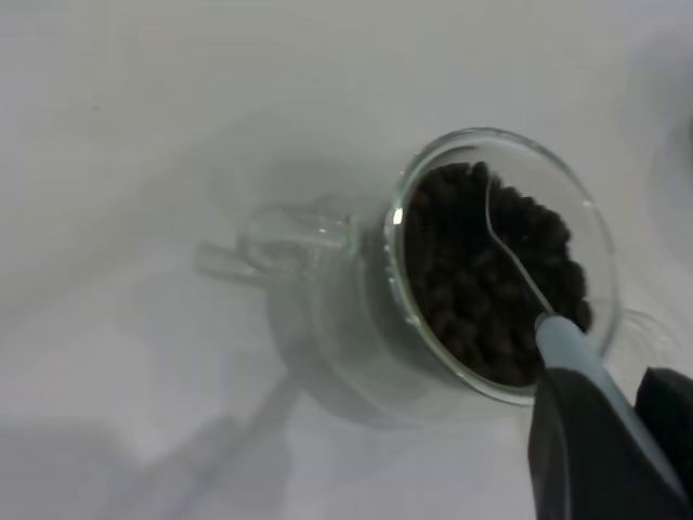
Pixel (509, 496) is at a depth of 28 centimeters.
The depth of pixel (262, 40) is 29 centimeters.
From where the picture was taken, pixel (618, 272) is about 34 centimeters away.
The depth at pixel (527, 164) is 23 centimeters.
